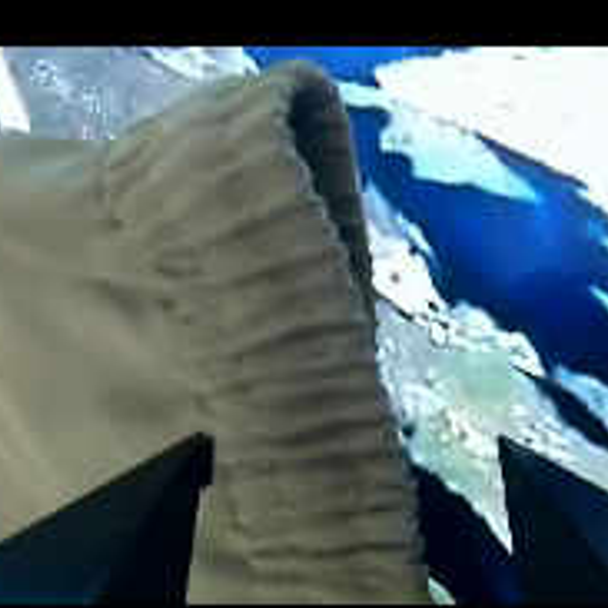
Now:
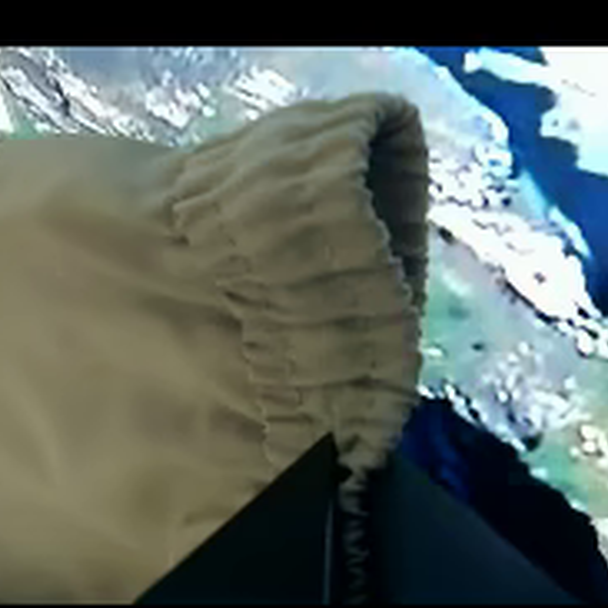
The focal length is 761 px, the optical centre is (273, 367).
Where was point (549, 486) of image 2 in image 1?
[428, 472]
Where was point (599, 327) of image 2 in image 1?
[448, 318]
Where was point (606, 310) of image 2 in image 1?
[451, 302]
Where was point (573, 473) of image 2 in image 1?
[446, 457]
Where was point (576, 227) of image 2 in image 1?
[418, 229]
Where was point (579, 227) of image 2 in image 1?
[420, 229]
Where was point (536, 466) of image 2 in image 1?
[415, 454]
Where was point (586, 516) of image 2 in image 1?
[461, 497]
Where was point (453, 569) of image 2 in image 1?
on the gripper
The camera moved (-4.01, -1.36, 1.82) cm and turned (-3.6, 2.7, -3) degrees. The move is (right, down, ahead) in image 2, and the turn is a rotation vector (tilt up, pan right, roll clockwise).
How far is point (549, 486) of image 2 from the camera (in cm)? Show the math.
In image 1: (428, 472)
Lens distortion: small
With the camera's turn undone = (428, 472) rotated by (3.6, -2.7, 3) degrees = (386, 430)
Disparity in x = 386 − 549 = -163 px
Pixels from centre = 386 − 273 = 113 px
Depth = (focal length × move right − pixels from centre × move ahead) ÷ disparity = (761 × (-4.01) − 113 × 1.82) ÷ (-163) = (-3051.61 − 205.66) ÷ (-163) = -3257.27 ÷ (-163) = 20.0 cm
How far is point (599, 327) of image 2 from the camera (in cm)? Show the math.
In image 1: (448, 318)
Lens distortion: small
With the camera's turn undone = (448, 318) rotated by (3.6, -2.7, 3) degrees = (415, 279)
Disparity in x = 415 − 599 = -184 px
Pixels from centre = 415 − 273 = 142 px
Depth = (focal length × move right − pixels from centre × move ahead) ÷ disparity = (761 × (-4.01) − 142 × 1.82) ÷ (-184) = (-3051.61 − 258.44) ÷ (-184) = -3310.05 ÷ (-184) = 18.0 cm
